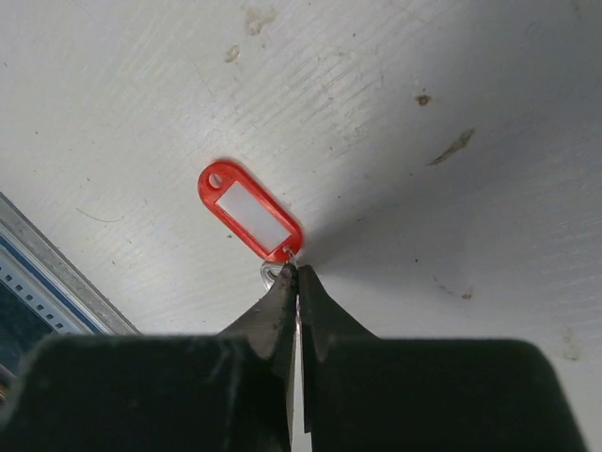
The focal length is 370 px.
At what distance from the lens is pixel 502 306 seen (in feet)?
0.419

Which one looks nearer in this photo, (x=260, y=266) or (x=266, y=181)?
(x=266, y=181)

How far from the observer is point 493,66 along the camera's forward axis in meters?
0.090

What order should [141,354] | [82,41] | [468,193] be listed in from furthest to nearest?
[82,41], [468,193], [141,354]

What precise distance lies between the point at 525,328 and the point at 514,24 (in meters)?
0.099

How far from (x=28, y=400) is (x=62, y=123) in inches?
6.61

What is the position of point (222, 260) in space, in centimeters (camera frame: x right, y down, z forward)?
(-3.8, 1.5, 17.3)

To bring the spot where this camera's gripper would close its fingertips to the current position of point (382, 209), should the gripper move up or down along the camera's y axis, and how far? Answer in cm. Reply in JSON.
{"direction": "up", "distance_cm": 2.4}

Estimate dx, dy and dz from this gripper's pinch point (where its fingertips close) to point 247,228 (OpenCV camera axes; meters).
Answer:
(-0.021, -0.018, 0.005)

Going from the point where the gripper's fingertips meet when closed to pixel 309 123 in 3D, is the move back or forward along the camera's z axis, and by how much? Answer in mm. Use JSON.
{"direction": "back", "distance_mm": 32}

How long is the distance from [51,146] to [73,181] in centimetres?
1.9

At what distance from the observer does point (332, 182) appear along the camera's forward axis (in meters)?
0.126

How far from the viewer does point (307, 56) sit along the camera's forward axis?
10.6 cm

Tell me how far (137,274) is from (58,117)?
91 millimetres

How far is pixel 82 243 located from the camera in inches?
8.43

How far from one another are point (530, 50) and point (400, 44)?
31 millimetres

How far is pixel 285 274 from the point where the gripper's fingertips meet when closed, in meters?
0.020

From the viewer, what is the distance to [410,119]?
105 millimetres

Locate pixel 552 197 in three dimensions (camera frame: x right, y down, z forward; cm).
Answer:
(7.0, -0.9, 10.2)

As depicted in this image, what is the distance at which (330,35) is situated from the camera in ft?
0.329

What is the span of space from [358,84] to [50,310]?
314mm

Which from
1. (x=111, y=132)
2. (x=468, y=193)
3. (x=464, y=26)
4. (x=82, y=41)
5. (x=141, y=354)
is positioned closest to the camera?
(x=141, y=354)

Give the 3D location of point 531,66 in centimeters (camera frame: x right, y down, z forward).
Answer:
(5.5, -3.9, 8.7)

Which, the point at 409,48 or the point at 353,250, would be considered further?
the point at 353,250

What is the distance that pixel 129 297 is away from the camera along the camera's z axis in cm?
22.9

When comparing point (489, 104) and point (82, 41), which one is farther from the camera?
point (82, 41)

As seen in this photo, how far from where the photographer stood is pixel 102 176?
0.173 metres
